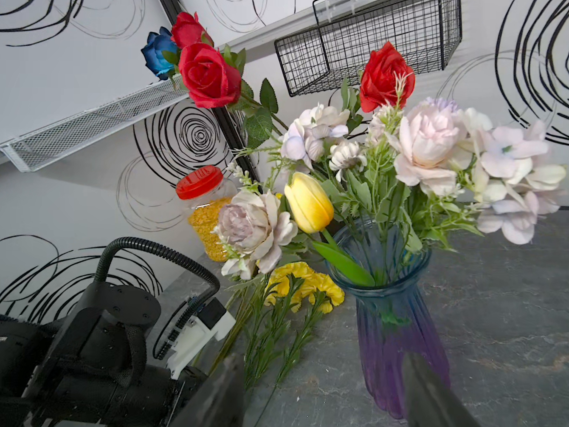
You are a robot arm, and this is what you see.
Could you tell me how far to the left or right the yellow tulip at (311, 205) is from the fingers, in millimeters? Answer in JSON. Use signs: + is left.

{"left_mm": 11}

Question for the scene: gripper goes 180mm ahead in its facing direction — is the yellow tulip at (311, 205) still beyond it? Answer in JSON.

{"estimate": false}

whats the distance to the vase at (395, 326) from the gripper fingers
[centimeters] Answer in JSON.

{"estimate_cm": 20.3}

